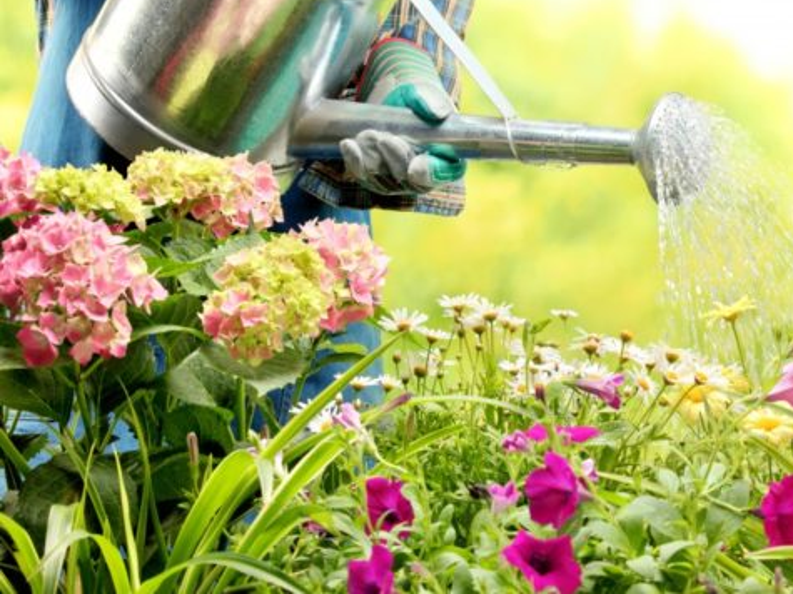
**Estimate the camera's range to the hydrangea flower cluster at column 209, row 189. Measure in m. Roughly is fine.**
Its depth is about 1.6 m.

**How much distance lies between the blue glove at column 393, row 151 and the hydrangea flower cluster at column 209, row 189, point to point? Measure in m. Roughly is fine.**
Best guess: 0.3 m.

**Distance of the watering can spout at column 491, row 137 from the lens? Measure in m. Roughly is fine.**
I'd estimate 1.9 m.

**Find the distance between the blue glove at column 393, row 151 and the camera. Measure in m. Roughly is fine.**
It's 1.9 m away.

